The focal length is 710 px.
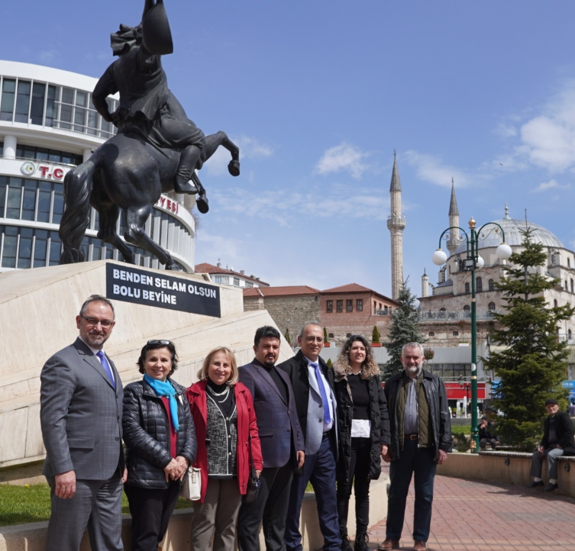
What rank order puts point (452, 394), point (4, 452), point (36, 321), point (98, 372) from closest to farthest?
point (98, 372) → point (4, 452) → point (36, 321) → point (452, 394)

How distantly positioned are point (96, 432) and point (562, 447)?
9649 mm

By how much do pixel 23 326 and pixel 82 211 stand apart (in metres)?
1.96

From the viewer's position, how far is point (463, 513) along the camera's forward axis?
374 inches

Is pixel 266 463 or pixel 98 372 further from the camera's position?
pixel 266 463

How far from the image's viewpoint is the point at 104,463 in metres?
3.91

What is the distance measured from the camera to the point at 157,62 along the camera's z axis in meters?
10.3

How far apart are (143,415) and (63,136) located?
3966 centimetres

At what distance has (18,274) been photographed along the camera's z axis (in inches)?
408

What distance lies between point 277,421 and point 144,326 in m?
5.08

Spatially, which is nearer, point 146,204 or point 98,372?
point 98,372

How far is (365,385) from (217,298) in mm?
5616

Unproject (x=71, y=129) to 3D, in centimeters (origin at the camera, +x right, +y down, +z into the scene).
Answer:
(-1259, -852, 4166)

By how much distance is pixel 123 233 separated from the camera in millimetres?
10336

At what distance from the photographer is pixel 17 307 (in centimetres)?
848

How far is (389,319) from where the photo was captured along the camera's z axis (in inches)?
3047

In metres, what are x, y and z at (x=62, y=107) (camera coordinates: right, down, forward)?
(-13.05, -9.74, 41.58)

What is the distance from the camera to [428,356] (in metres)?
38.1

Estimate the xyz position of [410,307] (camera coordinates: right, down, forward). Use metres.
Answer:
(7.17, 1.85, 41.43)

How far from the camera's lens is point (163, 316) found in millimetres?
10385

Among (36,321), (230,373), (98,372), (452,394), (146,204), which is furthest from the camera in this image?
(452,394)

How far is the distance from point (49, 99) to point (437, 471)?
32725 millimetres

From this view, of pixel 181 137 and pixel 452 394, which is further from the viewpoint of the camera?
pixel 452 394
